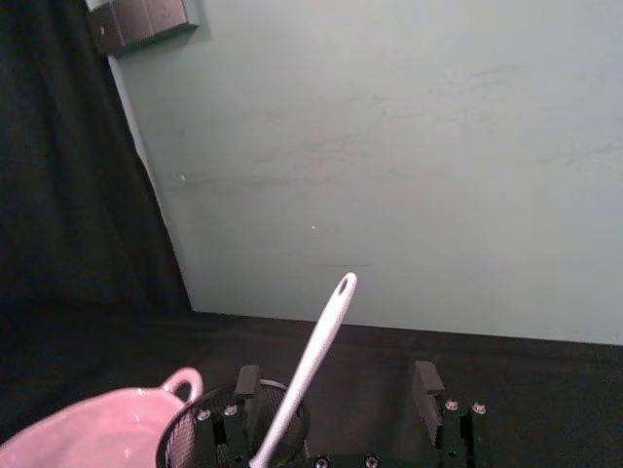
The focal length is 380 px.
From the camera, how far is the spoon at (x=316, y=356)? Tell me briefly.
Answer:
9.1 in, roughly.
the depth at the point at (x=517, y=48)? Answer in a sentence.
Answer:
It's 22.7 in away.
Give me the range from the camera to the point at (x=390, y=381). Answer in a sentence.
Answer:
The camera is 15.5 in from the point at (x=390, y=381).
